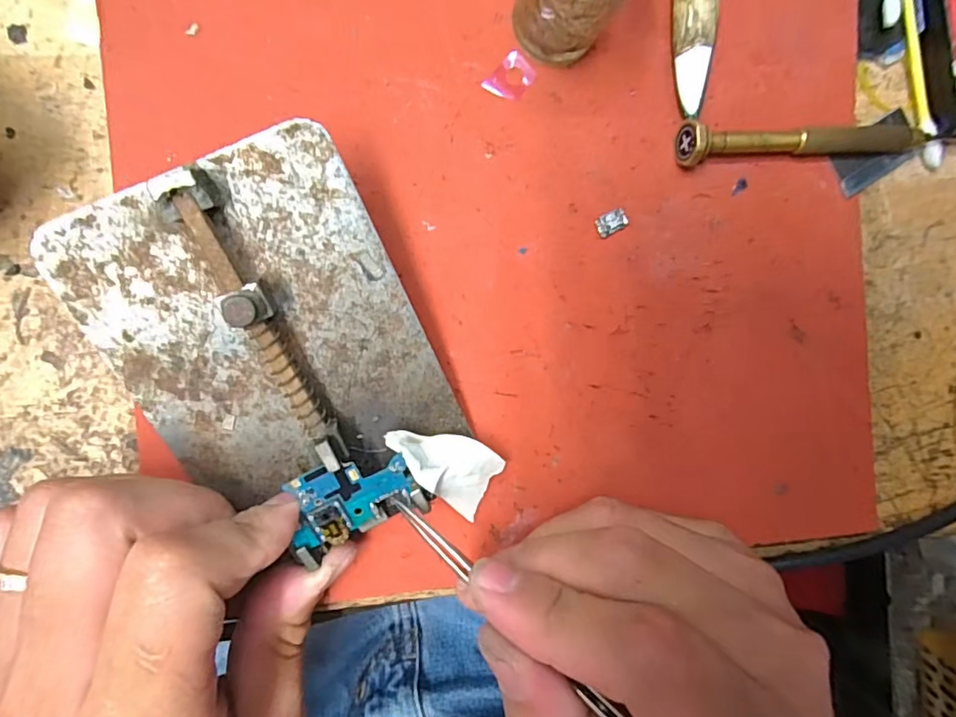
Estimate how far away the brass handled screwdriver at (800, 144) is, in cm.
18.7
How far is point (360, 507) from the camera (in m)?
0.157
